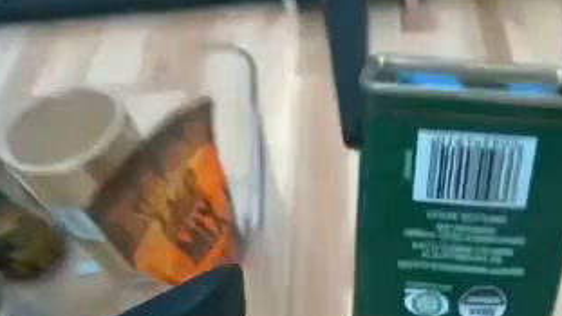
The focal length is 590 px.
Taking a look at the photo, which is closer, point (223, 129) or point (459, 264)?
point (459, 264)

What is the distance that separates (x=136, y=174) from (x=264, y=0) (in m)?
0.319

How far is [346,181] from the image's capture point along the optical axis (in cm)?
39.8

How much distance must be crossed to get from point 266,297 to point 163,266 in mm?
69

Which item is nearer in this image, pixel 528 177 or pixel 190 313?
pixel 190 313

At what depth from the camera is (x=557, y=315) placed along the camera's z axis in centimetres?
30.1

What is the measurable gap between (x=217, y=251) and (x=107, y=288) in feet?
0.281

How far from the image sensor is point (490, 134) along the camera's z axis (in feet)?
0.436

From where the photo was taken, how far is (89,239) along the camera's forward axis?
0.334m

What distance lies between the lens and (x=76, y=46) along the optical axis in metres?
0.561

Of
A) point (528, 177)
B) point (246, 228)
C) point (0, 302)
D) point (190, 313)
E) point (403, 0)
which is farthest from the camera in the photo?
point (403, 0)

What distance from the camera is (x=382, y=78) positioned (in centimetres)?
13.8

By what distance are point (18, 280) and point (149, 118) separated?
150mm

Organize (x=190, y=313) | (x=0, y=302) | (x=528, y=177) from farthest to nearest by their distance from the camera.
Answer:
(x=0, y=302) > (x=528, y=177) > (x=190, y=313)

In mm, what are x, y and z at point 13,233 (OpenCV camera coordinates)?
(-149, 44, 368)

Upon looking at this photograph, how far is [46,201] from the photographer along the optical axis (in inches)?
12.36

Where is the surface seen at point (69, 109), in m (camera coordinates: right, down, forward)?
(-0.103, -0.024, 0.323)

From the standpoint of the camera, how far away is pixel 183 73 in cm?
50.9

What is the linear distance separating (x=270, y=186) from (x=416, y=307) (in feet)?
0.848

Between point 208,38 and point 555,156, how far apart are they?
433 millimetres

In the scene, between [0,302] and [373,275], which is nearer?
[373,275]

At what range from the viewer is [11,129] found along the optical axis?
31.9 cm

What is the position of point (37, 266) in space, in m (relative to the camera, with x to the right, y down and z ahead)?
(-0.145, 0.067, 0.389)
